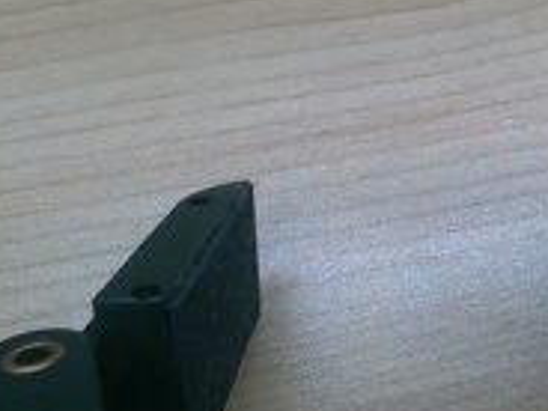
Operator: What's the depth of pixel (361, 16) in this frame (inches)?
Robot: 5.4 in
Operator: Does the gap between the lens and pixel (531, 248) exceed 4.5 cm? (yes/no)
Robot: Yes
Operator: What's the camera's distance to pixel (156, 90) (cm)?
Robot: 13.5 cm
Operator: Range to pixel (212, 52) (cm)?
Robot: 13.8 cm
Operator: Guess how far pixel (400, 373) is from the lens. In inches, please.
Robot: 4.0 in
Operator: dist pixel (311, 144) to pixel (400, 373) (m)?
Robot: 0.046 m
